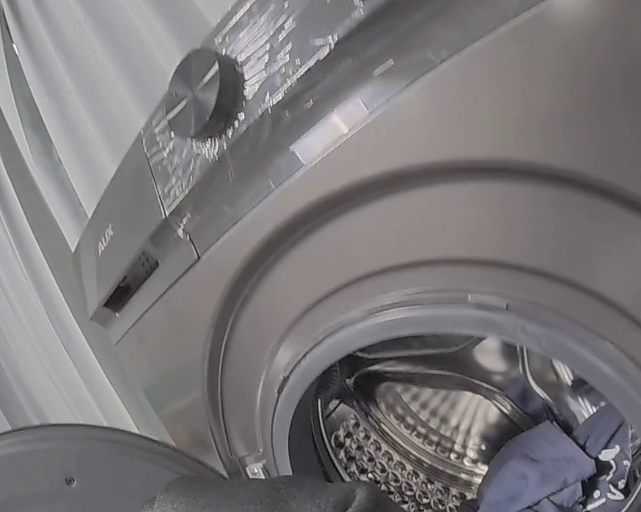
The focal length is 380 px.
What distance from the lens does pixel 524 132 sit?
0.542 feet

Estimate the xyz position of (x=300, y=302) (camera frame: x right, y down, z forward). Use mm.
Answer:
(-14, 31, 259)

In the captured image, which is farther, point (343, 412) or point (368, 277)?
point (343, 412)

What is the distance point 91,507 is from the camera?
9.78 inches

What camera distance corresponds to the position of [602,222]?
15.8 centimetres

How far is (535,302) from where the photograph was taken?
0.182 metres

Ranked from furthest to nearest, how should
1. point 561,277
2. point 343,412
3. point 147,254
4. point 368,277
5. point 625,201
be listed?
point 343,412, point 147,254, point 368,277, point 561,277, point 625,201

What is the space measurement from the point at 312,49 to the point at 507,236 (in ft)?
0.447

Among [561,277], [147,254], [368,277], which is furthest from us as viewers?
[147,254]

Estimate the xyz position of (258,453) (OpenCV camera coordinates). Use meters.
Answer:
(-0.058, 0.184, 0.322)

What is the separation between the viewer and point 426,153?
19.0cm

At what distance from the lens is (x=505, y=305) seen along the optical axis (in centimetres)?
18.6

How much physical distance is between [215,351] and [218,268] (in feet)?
0.261

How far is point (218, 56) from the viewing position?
8.74 inches

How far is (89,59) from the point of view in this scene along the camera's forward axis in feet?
3.674

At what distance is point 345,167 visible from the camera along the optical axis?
211 millimetres

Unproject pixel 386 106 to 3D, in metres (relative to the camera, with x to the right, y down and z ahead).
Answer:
(0.032, -0.075, 0.192)

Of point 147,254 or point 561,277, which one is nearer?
point 561,277

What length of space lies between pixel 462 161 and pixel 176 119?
176 mm

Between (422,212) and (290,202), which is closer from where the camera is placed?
(422,212)

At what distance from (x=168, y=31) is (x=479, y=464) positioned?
3.991 feet

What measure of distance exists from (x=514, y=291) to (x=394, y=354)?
1.278 feet

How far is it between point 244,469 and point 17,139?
64.51 inches
